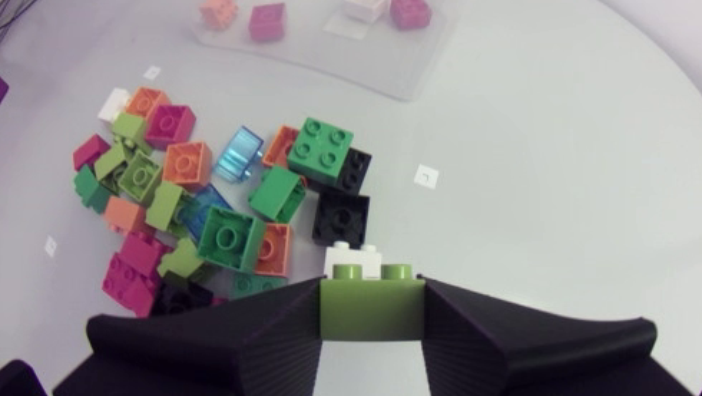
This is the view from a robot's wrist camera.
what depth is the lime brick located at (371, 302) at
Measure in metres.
0.090 metres
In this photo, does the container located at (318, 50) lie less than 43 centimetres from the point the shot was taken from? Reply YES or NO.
YES
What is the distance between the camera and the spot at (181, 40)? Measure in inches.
11.1 inches
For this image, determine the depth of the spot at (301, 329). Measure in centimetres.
7.4 centimetres
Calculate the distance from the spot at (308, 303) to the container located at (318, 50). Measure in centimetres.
20.8 centimetres
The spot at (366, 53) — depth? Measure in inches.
8.4 inches
